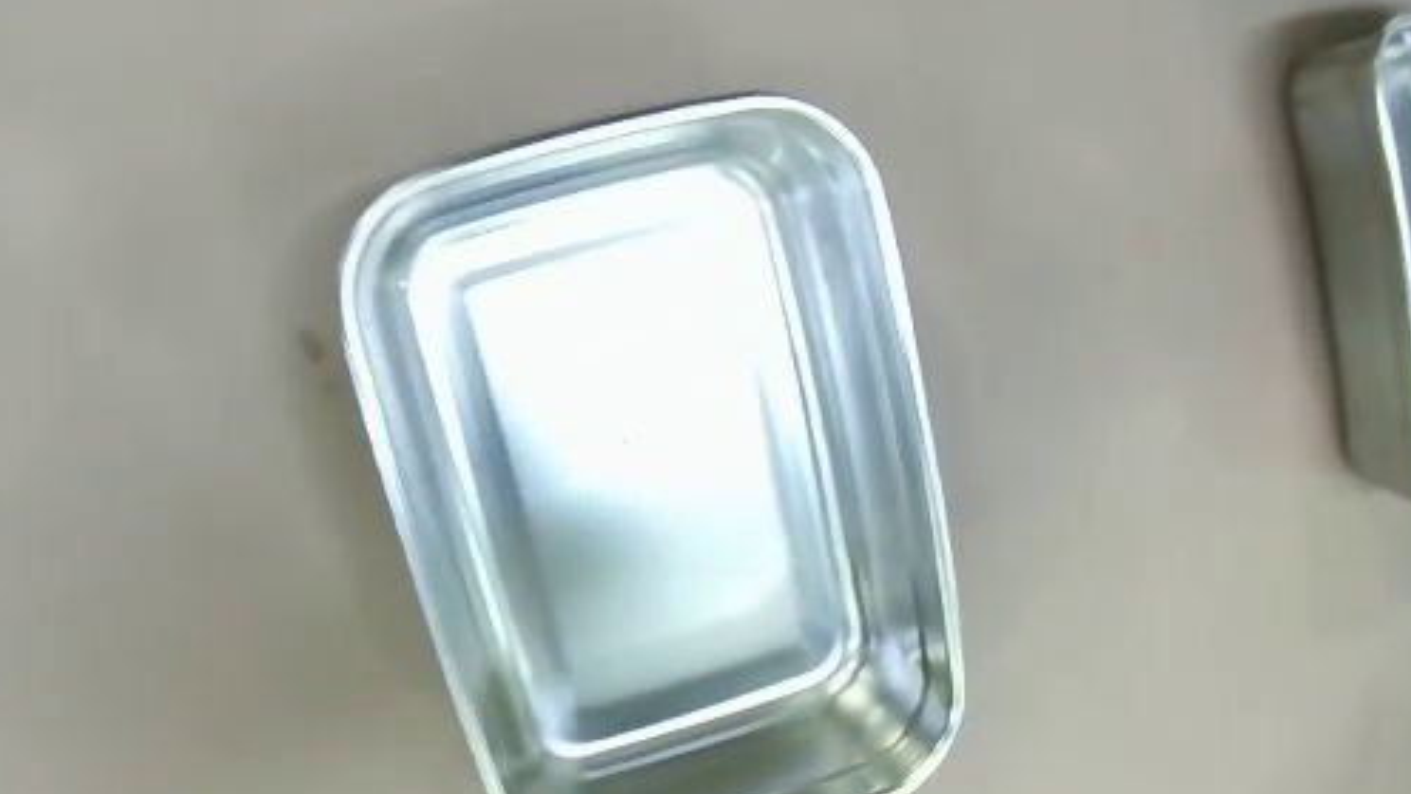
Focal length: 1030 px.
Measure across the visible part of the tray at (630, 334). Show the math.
Physical span ~ 13.1 cm
Edge pixels: (410, 565), (924, 415)
Apparent span = sqrt((924 - 410)**2 + (565 - 415)**2) = 535 px
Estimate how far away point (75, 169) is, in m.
0.248
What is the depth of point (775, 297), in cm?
28.5
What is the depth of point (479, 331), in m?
0.276
